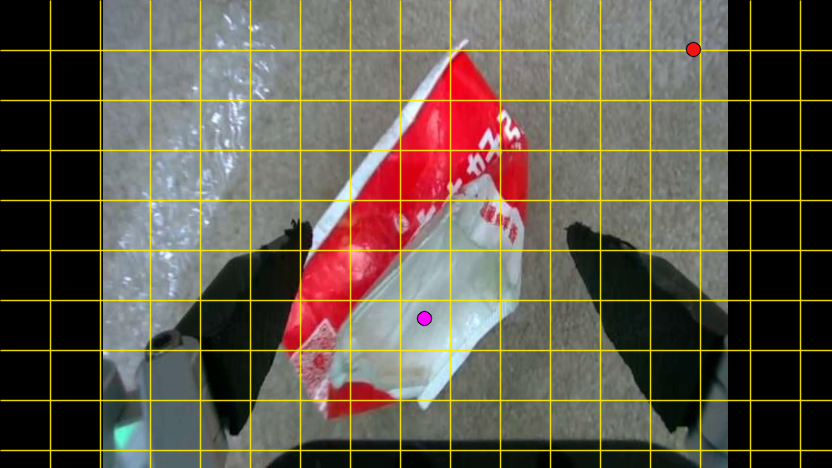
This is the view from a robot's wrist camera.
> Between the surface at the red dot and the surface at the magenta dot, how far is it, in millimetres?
about 178 millimeters
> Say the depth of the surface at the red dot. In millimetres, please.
about 168 millimeters
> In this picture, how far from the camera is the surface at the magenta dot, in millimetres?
about 155 millimeters
